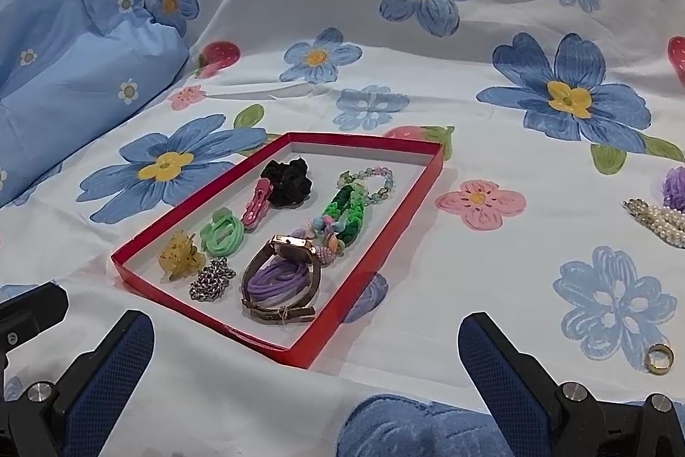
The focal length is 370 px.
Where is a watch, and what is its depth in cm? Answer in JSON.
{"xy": [283, 246], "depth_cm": 27.7}
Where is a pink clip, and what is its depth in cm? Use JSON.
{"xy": [257, 208], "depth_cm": 36.2}
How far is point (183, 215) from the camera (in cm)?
36.9
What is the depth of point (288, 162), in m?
0.458
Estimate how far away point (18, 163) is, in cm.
50.2
